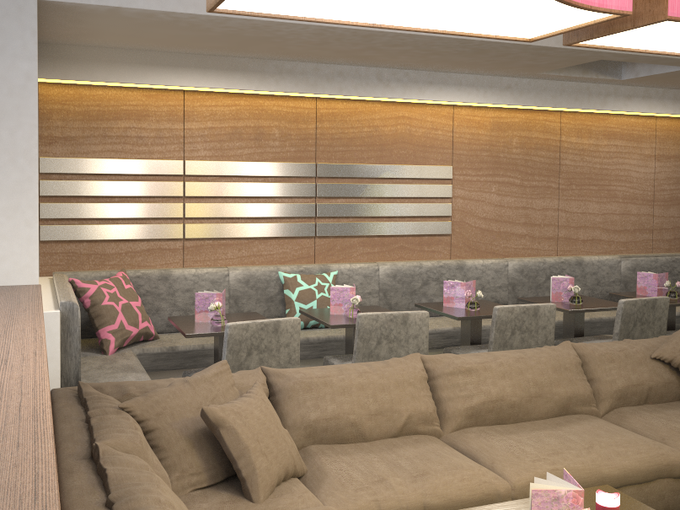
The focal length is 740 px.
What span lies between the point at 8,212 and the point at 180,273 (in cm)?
153

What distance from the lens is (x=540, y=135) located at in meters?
5.75

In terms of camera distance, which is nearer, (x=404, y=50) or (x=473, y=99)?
(x=404, y=50)

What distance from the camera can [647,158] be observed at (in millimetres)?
6181

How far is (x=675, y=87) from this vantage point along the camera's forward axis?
19.2 feet

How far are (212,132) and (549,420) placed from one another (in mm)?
2741

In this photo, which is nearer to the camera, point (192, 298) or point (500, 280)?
point (192, 298)

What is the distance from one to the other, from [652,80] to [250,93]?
2.97 m

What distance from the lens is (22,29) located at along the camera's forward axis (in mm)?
3122

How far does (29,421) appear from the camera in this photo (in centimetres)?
121

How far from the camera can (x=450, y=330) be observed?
4928mm

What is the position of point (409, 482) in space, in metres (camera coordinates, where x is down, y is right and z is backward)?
(0.77, 0.23, -2.57)

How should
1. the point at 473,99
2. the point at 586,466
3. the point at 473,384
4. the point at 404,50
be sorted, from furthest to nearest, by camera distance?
the point at 473,99 → the point at 404,50 → the point at 473,384 → the point at 586,466

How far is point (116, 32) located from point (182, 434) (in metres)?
2.33

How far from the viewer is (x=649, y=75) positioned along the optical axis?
5241mm

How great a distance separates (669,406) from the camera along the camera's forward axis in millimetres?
3452

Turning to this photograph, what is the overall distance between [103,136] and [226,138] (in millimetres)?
774

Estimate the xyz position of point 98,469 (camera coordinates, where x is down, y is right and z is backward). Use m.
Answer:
(0.57, -0.64, -1.98)

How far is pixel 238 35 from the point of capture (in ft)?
12.8

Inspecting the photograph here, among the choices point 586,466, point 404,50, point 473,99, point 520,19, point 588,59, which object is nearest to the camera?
point 520,19

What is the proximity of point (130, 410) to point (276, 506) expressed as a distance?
1.84ft

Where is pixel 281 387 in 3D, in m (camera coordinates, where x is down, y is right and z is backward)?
(0.51, -0.22, -2.88)

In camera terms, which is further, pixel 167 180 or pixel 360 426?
pixel 167 180
